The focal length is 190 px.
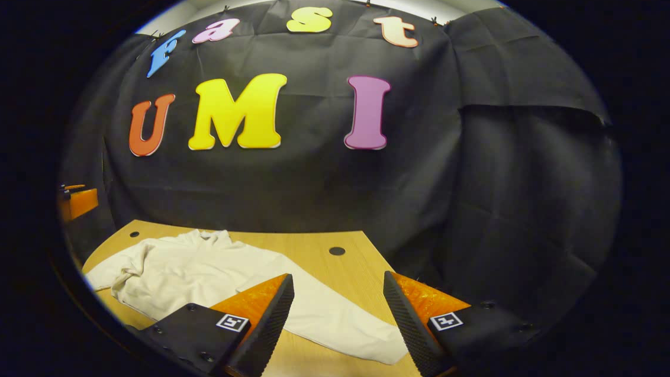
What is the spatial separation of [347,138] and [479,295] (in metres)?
0.835

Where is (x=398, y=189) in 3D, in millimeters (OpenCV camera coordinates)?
(245, 2, 700)

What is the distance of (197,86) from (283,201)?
0.641 metres

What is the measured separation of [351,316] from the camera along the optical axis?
1.020ft

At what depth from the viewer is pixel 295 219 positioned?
2.264 feet

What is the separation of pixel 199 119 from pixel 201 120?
0.037 ft

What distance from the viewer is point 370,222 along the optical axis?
738 millimetres

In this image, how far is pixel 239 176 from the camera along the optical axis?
1.979ft

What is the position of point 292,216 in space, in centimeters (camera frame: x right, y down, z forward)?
(-15.8, 12.0, 68.5)

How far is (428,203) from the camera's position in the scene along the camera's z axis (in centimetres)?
68.9

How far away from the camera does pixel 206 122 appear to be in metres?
0.529

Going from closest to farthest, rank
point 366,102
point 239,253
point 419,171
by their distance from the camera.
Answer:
1. point 239,253
2. point 366,102
3. point 419,171

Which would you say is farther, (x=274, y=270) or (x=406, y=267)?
(x=406, y=267)

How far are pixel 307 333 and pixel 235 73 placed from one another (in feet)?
2.901

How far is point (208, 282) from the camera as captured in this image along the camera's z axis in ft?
1.131

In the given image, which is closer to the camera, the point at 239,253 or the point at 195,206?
the point at 239,253

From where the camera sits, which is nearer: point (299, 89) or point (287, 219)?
point (299, 89)

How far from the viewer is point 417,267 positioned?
782mm

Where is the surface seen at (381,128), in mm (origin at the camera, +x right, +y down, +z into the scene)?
(163, -243, 625)

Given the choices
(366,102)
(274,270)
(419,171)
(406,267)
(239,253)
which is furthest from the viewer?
(406,267)

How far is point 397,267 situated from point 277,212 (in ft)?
1.966

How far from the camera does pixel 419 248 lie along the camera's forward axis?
746mm

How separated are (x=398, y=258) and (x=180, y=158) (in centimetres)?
103.0
